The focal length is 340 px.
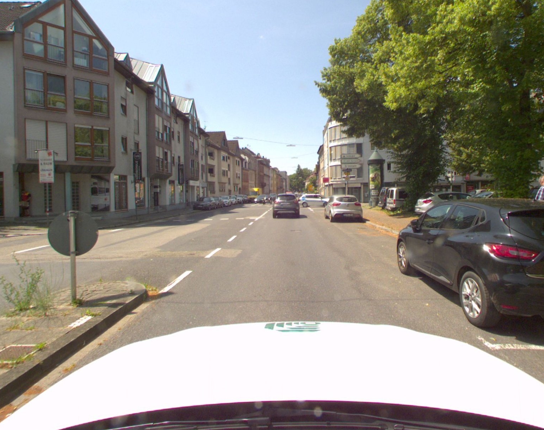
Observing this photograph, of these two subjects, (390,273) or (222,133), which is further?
(222,133)

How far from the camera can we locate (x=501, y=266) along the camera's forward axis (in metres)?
3.47

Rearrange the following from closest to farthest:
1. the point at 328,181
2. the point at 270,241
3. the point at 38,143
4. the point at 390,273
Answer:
1. the point at 390,273
2. the point at 270,241
3. the point at 38,143
4. the point at 328,181

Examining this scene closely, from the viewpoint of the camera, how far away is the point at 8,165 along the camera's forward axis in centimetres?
1982

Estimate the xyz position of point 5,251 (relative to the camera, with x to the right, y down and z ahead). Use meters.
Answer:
(-8.34, 1.09, 11.34)

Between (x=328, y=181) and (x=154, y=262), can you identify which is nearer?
(x=154, y=262)

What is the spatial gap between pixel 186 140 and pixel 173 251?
34.4 m

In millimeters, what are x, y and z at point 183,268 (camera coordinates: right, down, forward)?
(-1849, 1097, 7485)

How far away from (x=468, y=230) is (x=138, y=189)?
27618 millimetres

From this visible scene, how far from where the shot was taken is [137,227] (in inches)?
707

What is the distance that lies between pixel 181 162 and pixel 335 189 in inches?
885

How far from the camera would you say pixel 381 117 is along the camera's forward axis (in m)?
20.3

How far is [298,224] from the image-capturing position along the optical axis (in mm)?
17982

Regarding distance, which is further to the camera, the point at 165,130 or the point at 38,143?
the point at 165,130

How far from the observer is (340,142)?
47447 mm

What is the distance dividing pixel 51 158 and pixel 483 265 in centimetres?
1948

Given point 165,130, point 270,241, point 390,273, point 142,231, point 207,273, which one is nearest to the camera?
point 390,273

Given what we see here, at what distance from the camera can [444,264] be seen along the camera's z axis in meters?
4.69

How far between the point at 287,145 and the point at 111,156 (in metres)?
29.3

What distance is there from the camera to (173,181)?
125 feet

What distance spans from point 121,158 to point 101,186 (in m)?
2.75

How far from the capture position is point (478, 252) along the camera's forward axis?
149 inches

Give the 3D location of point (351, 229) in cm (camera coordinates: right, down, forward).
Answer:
(340, 60, 1454)
